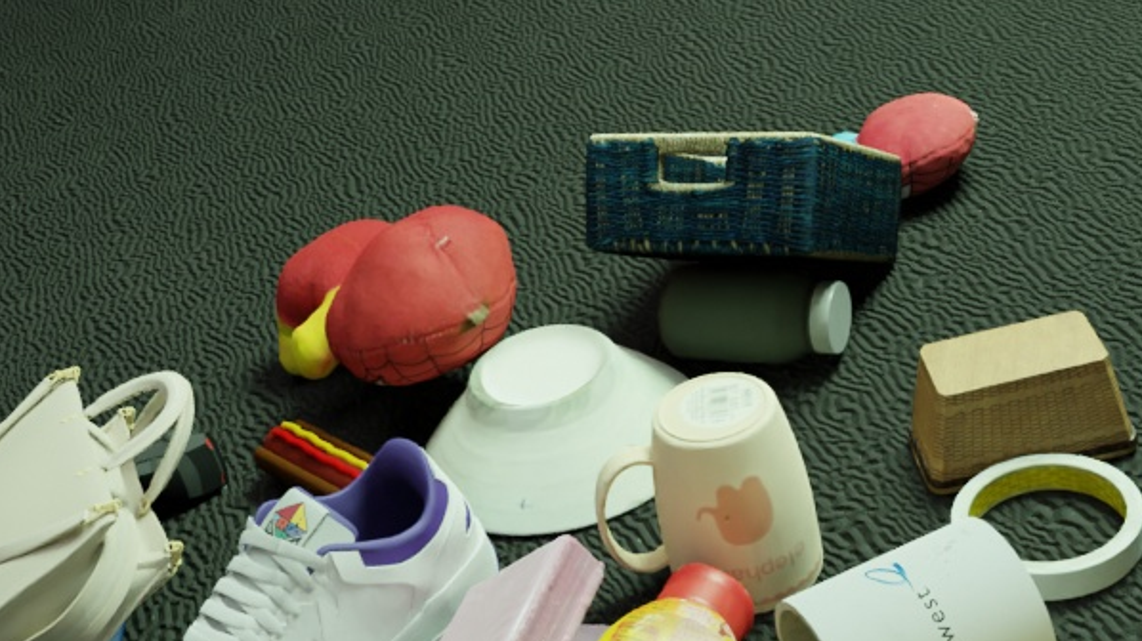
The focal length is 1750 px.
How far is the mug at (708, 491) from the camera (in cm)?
89.9
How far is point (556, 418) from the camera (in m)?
1.009
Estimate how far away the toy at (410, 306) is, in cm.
111.1
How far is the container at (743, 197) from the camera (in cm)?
107.7
